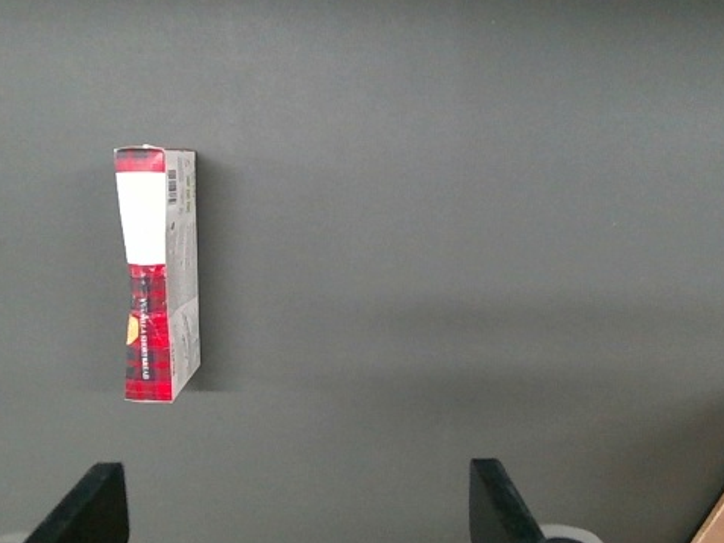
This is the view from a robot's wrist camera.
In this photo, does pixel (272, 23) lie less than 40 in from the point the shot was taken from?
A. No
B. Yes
B.
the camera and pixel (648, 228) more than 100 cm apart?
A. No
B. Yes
A.
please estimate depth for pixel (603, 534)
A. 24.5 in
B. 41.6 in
A.
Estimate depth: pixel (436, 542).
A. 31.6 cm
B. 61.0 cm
B.
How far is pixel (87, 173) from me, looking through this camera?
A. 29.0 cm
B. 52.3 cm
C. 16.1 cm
B.
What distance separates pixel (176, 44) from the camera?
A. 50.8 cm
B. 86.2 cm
A.
